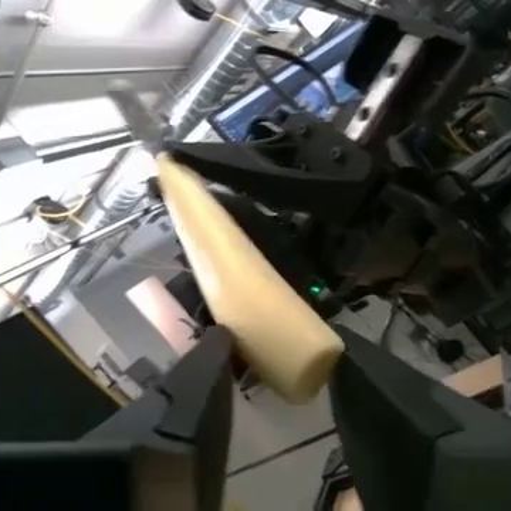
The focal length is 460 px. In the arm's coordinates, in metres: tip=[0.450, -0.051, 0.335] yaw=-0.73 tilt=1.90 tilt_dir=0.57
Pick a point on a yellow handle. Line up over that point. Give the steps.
Yellow handle: pixel (293, 356)
Spot straight below the gripper: (274, 340)
Offset right in the picture: about 0.000 m
Offset up in the picture: about -0.018 m
Picture right, in the arm's axes = (cos(yaw), sin(yaw)) = (cos(-0.73), sin(-0.73)) = (0.745, -0.667)
Picture up, in the arm's axes = (-sin(yaw), cos(yaw)) = (0.667, 0.745)
Move = offset right * picture right + offset up * picture up = 0.000 * (0.745, -0.667) + (-0.018) * (0.667, 0.745) = (-0.012, -0.013) m
Goal = tip + move = (0.450, -0.051) + (-0.012, -0.013) = (0.438, -0.064) m
Distance to move = sqrt((-0.012)^2 + (-0.013)^2) = 0.018 m
Lined up before moving (within 0.02 m)? 0.018 < 0.02, so yes
